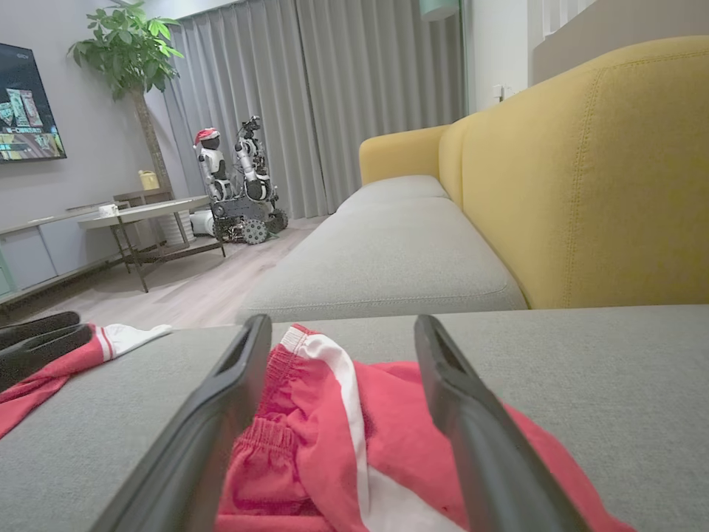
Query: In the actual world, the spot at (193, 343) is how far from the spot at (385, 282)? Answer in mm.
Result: 351 mm
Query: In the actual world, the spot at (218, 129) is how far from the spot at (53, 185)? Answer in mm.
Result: 1757 mm
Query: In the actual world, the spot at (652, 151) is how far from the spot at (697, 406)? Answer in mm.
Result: 357 mm
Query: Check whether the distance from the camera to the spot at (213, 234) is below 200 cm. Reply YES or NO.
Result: NO
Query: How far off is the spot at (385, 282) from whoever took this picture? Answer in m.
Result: 0.686 m
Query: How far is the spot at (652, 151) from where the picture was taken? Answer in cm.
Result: 48.1 cm
